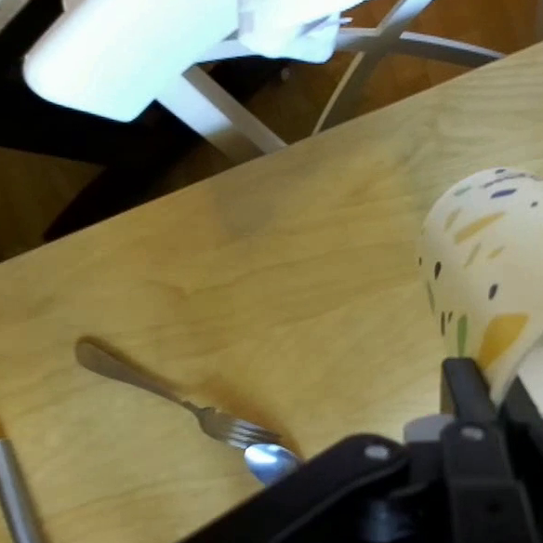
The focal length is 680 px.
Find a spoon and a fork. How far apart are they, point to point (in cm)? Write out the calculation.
Spoon: at (273, 459), depth ~ 61.5 cm
Fork: at (224, 427), depth ~ 62.3 cm
Offset in the image plane ~ 5.4 cm
Depth offset = 62.3 - 61.5 = 0.8 cm
Distance = sqrt(offset in the image plane**2 + depth offset**2) = sqrt(5.4**2 + 0.8**2) = 5.5 cm
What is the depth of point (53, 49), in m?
0.437
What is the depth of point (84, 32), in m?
0.435
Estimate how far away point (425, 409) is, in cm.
60.4
